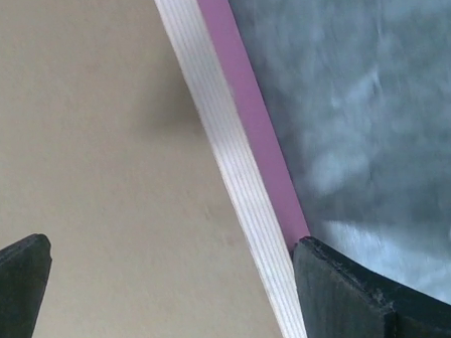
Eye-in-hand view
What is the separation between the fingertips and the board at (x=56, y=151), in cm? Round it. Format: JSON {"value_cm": 10}
